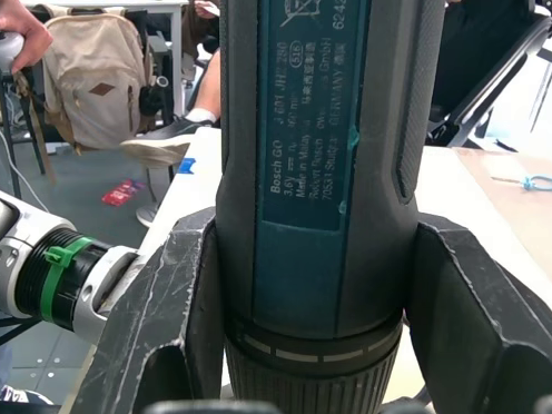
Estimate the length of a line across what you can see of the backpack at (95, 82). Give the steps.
True size ≈ 40.6 cm
Edges: (95, 148), (97, 9)
Apparent size = √((97 - 95)² + (148 - 9)²) = 139 px
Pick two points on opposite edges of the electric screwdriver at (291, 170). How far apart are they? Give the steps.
True size ≈ 3.1 cm
Edges: (224, 169), (416, 173)
Apparent size = √((416 - 224)² + (173 - 169)²) = 192 px
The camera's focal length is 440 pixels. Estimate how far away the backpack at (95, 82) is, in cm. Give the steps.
Distance = focal length · true size / apparent size = 440 · 40.6 / 139 = 128.5 cm
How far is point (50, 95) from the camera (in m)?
1.243
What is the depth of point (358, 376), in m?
0.082
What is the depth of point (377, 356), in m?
0.082
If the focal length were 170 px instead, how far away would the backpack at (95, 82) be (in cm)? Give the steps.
Distance = focal length · true size / apparent size = 170 · 40.6 / 139 = 49.7 cm
